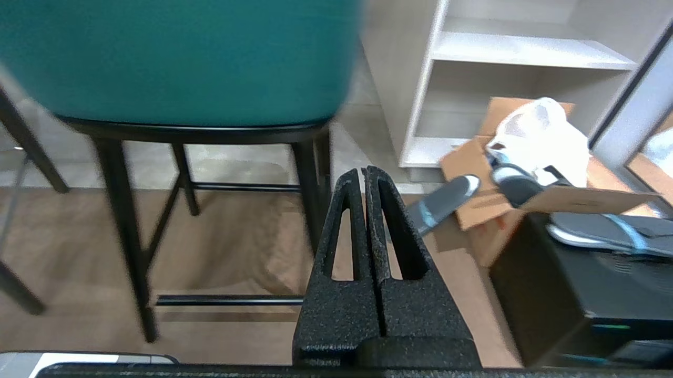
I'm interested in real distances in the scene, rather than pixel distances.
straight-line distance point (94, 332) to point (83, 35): 70.2 centimetres
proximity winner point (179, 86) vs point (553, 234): point (179, 86)
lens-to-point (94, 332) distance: 73.1 centimetres
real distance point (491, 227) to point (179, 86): 78.8 centimetres
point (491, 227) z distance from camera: 86.2 centimetres
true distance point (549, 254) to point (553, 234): 4.1 centimetres
